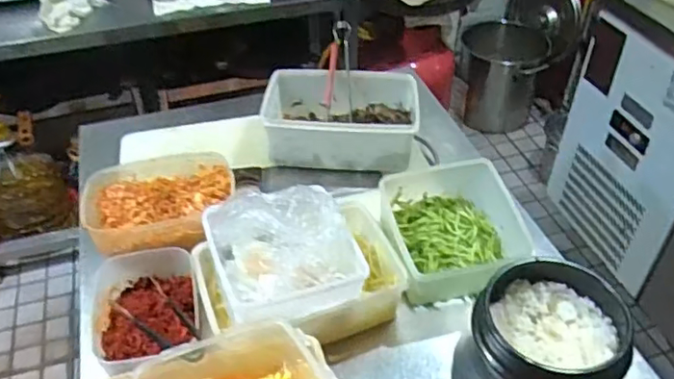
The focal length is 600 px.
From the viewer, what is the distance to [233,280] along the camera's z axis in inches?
24.01

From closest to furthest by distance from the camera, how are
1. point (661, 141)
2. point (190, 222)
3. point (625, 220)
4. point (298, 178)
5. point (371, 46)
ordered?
point (190, 222)
point (298, 178)
point (661, 141)
point (625, 220)
point (371, 46)

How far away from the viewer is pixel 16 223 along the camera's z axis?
170.1 cm

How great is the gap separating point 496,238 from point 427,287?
0.14 m

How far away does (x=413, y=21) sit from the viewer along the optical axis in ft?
5.74

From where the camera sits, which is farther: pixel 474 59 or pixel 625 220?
pixel 474 59

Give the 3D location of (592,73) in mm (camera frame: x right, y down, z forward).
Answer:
(604, -274, 1430)

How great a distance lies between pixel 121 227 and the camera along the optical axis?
70.9 centimetres

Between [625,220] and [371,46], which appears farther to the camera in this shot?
[371,46]

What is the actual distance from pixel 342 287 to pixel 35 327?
1.29 m

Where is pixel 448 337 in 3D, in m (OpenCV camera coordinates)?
(0.126, 0.168, 0.688)

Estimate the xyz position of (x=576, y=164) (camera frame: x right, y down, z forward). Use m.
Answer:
(0.625, -0.067, 1.580)

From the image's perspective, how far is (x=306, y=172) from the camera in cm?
88.5

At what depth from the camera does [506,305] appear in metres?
0.68

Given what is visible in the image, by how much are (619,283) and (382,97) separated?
935 mm

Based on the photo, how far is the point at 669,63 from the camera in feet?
3.97

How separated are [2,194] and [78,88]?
356mm

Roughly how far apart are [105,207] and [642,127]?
1.13m

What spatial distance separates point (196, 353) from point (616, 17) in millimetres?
1174

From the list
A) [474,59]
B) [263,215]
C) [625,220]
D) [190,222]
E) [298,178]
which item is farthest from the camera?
[474,59]

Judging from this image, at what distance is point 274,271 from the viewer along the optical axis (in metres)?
0.62

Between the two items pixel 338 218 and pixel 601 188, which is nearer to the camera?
pixel 338 218

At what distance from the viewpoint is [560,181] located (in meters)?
1.66
